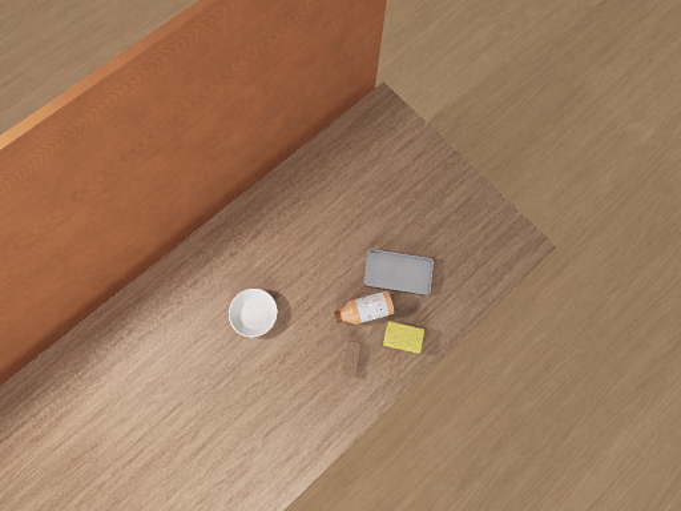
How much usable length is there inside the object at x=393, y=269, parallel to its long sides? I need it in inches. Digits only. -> 7
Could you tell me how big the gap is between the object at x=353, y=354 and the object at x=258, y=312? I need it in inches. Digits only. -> 8
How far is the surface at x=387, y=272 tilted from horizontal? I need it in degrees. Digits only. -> 0
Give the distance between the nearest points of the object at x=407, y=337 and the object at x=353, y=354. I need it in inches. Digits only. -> 2
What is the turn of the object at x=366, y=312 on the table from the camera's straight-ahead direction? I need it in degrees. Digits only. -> 73
